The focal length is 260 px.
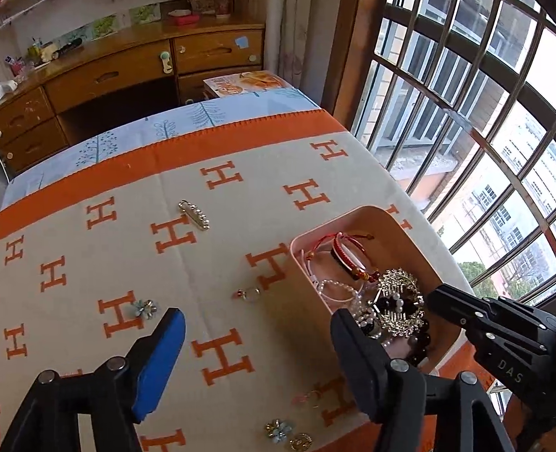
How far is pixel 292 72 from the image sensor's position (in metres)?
0.926

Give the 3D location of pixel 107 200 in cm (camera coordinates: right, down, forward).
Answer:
(-23.2, -4.0, 29.9)

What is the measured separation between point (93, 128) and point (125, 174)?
2.654ft

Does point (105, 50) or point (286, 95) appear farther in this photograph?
point (105, 50)

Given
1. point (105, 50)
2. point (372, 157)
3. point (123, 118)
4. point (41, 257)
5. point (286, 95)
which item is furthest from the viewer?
point (123, 118)

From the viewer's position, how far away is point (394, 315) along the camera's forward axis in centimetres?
23.3

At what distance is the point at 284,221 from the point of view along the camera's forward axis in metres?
0.305

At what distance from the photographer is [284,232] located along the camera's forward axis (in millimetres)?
297

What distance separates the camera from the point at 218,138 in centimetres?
38.7

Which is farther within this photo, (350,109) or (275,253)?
(350,109)

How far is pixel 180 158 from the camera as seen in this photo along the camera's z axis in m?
0.353

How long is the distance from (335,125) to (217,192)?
0.260m

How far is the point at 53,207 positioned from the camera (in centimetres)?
28.4

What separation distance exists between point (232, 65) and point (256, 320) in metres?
0.947

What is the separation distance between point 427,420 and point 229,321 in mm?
244

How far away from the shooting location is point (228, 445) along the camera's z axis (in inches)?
6.38

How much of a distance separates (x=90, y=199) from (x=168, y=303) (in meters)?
0.207

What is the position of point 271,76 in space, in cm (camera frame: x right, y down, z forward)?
(-1.3, -51.3, 78.1)

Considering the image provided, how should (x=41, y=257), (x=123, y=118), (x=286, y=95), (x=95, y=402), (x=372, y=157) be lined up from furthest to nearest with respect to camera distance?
(x=123, y=118) → (x=286, y=95) → (x=372, y=157) → (x=41, y=257) → (x=95, y=402)

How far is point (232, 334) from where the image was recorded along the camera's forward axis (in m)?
0.225

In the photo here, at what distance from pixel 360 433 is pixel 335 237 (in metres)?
0.203

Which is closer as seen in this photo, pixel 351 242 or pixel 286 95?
pixel 351 242

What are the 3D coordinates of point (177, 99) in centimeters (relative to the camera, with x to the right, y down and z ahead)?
(-38.7, -51.3, 88.7)
